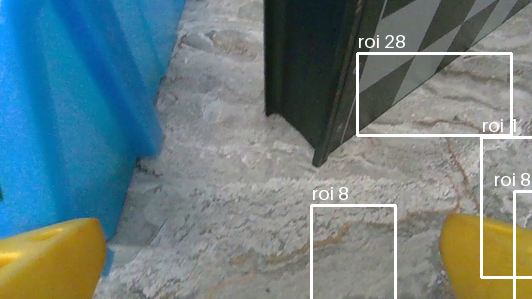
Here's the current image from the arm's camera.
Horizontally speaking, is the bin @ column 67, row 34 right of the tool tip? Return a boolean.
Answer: False
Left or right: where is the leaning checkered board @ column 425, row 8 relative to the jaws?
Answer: Right.
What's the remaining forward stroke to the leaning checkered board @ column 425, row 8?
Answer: 2.5 in.
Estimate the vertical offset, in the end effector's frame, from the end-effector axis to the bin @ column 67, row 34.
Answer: 1.9 in up.
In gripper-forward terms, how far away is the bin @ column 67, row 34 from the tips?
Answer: 1.1 in.
